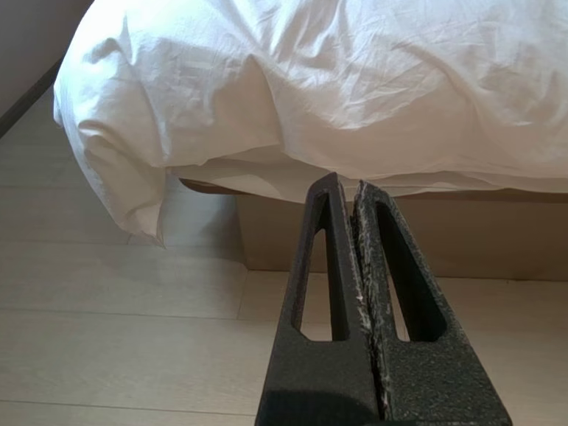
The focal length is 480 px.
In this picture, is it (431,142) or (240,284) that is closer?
(431,142)

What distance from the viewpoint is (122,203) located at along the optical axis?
790 mm

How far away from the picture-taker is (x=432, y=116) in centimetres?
61.1

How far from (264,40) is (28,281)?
32.18 inches

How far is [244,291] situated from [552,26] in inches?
29.01

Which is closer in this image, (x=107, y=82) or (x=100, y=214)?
(x=107, y=82)

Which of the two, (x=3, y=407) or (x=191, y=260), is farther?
(x=191, y=260)

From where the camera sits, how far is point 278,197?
782 millimetres

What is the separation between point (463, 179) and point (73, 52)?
614 millimetres

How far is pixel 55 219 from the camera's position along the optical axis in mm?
1248

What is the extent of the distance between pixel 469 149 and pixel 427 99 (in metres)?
0.10

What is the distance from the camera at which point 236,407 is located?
0.85 metres

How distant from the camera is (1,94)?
5.103 ft

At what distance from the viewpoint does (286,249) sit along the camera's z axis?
100.7 cm

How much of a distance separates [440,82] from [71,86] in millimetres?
524

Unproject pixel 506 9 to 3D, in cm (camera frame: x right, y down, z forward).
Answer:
(28.2, -25.8, 59.2)

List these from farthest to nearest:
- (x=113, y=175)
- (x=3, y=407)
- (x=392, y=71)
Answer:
(x=3, y=407)
(x=113, y=175)
(x=392, y=71)

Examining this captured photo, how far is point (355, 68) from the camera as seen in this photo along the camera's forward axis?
60.5cm

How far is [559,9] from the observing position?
1.930 feet

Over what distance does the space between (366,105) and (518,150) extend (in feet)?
0.71

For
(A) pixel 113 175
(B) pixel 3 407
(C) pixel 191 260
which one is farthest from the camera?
(C) pixel 191 260

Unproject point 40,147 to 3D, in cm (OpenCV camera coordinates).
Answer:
(-72.0, -19.6, 148.4)

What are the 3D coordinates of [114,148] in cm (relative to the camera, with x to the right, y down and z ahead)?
(-24.3, -9.3, 71.4)
